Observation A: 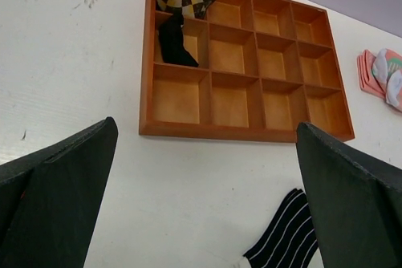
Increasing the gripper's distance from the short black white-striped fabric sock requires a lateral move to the left.
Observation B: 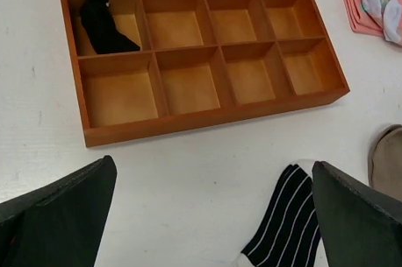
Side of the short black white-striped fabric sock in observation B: right.
